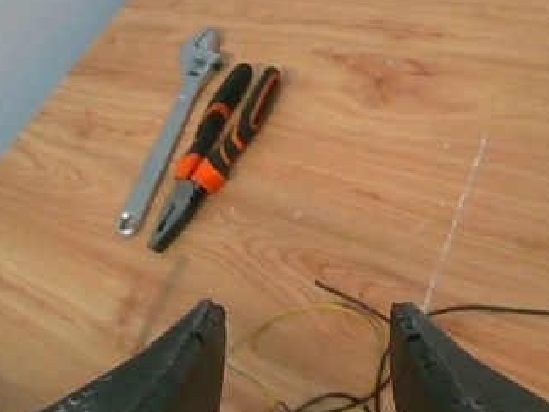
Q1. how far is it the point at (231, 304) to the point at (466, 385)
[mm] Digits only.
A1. 418

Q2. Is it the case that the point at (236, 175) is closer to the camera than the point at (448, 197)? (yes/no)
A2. No.

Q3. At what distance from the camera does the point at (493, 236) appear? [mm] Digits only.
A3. 433

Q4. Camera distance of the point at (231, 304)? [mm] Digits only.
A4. 503

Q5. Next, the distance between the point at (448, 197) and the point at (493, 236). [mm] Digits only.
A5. 49

